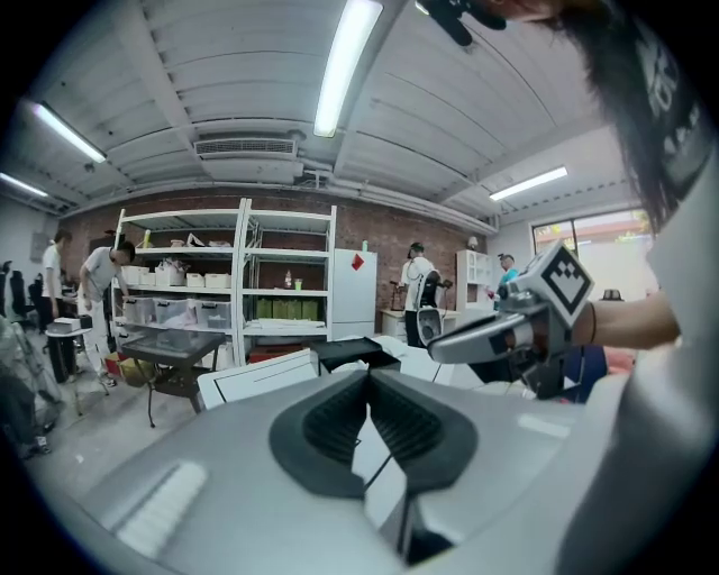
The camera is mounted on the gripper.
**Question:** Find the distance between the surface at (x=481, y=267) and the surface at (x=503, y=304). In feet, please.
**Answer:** About 13.2 feet, straight-line.

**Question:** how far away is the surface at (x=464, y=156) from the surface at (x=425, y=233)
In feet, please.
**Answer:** 5.0 feet

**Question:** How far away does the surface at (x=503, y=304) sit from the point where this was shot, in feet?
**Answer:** 0.6 feet.

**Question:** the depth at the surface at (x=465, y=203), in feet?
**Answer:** 10.1 feet, roughly.

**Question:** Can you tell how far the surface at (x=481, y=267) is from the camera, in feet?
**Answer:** Depth: 11.0 feet.

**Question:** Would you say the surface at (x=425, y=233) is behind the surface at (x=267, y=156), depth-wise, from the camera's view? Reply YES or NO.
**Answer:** YES.

